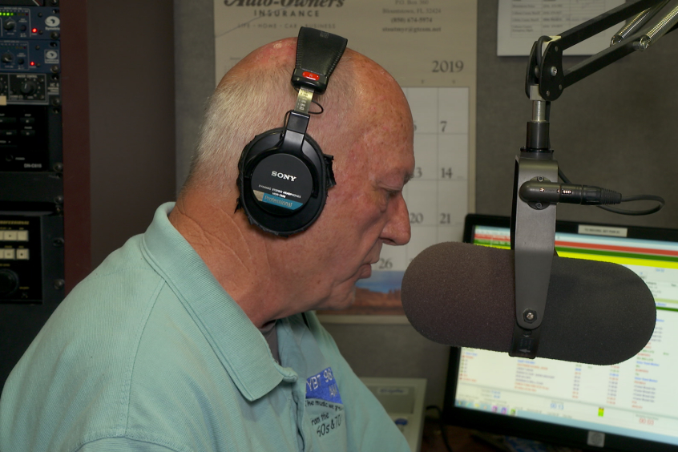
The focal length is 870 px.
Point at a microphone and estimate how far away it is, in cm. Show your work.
Location: (487, 304)
Edge pixels: (401, 289), (655, 321)
Size in the image = √((655 − 401)² + (321 − 289)²) = 256 px
Actual size ≈ 20.0 cm
Distance from the camera = focal length × actual size / size in the image = 870 × 20.0 / 256 = 68.0 cm
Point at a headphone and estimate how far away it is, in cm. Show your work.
Location: (292, 152)
Edge pixels: (271, 232), (323, 32)
Size in the image = √((323 − 271)² + (232 − 32)²) = 207 px
Actual size ≈ 17.5 cm
Distance from the camera = focal length × actual size / size in the image = 870 × 17.5 / 207 = 73.6 cm
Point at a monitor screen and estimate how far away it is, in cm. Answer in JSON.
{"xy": [654, 377], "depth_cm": 102.8}
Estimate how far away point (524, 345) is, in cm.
66.4
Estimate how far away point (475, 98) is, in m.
1.186
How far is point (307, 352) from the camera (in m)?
0.952
